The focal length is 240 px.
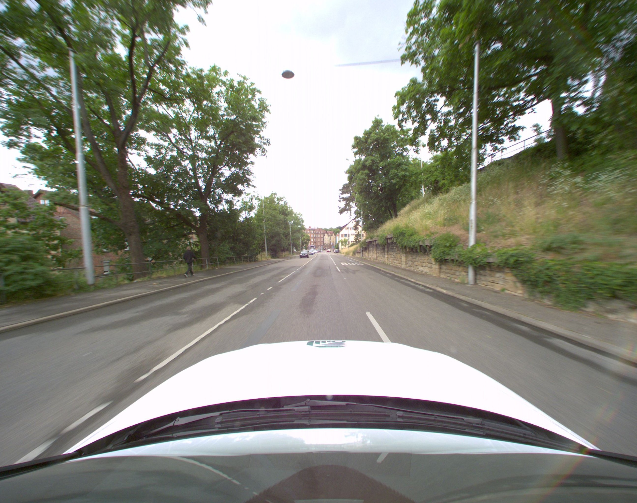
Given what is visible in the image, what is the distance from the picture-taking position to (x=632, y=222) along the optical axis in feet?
18.5

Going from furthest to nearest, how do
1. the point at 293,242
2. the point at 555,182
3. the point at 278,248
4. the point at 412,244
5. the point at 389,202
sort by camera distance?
the point at 293,242 > the point at 278,248 > the point at 389,202 > the point at 412,244 > the point at 555,182

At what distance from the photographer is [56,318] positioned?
5.94 meters

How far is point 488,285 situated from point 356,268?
11247 mm

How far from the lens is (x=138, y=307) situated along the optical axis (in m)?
6.75

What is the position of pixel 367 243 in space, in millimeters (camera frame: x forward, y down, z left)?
(32782, -869, -6070)

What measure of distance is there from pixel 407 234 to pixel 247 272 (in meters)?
11.5

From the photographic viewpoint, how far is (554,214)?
7.24 meters

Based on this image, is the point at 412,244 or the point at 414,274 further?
the point at 412,244

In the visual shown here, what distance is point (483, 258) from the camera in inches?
329

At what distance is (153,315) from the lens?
19.2 ft

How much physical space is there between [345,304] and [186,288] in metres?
7.24

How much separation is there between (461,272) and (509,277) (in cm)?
286

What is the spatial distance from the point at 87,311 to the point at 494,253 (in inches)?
483

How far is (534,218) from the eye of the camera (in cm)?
743

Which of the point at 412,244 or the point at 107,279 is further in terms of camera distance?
the point at 412,244

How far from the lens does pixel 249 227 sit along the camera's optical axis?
2888cm

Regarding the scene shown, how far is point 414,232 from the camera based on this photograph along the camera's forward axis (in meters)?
15.6

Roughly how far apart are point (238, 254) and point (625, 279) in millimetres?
27406

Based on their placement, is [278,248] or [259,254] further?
[278,248]

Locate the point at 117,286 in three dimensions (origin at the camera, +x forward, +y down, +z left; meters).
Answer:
(9.82, 1.49, 8.48)

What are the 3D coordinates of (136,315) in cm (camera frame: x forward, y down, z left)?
(587, 159, 460)

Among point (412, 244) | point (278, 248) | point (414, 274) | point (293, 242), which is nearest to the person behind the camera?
point (414, 274)
